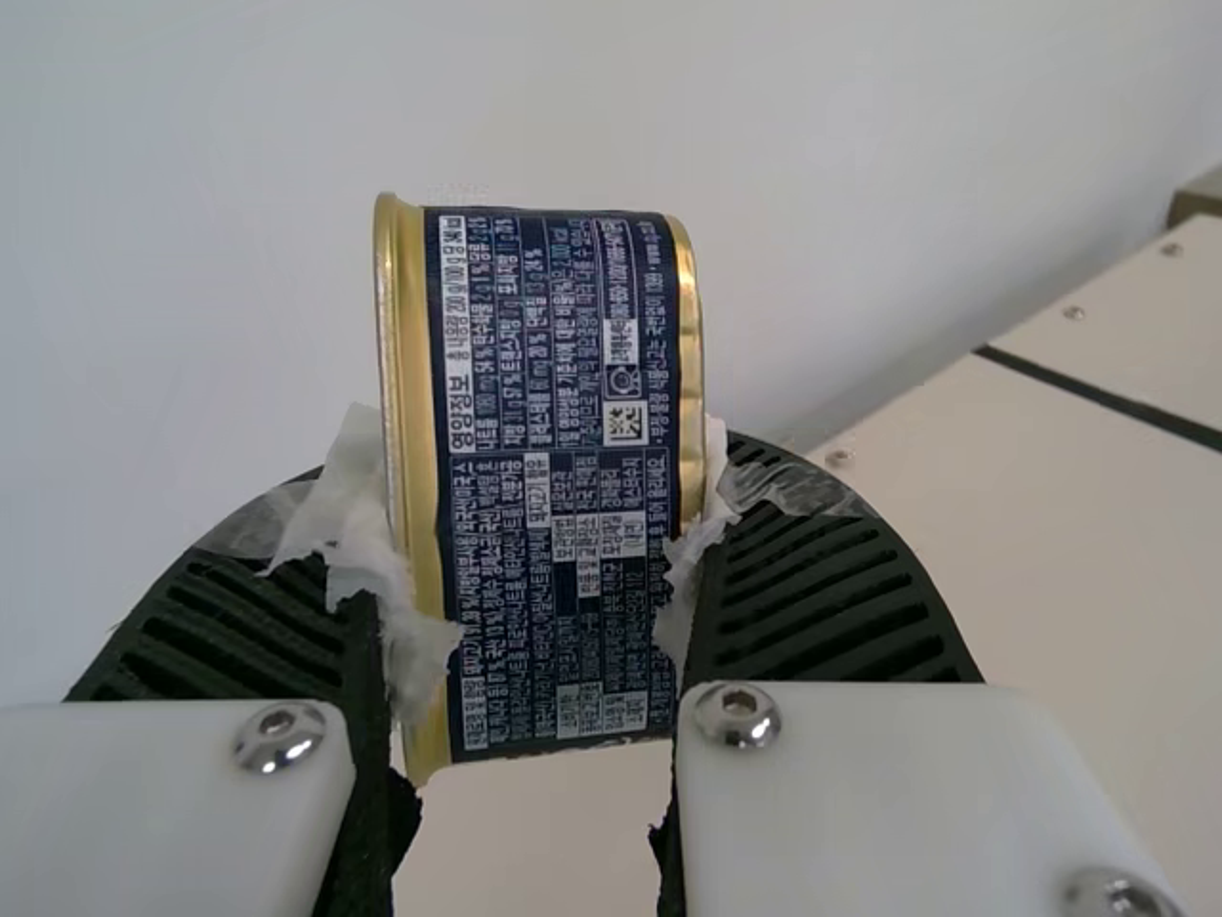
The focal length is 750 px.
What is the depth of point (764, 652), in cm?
8.5
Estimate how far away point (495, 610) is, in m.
0.106
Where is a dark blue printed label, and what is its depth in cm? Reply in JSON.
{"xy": [554, 306], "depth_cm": 10.3}
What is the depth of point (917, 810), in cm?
6.1
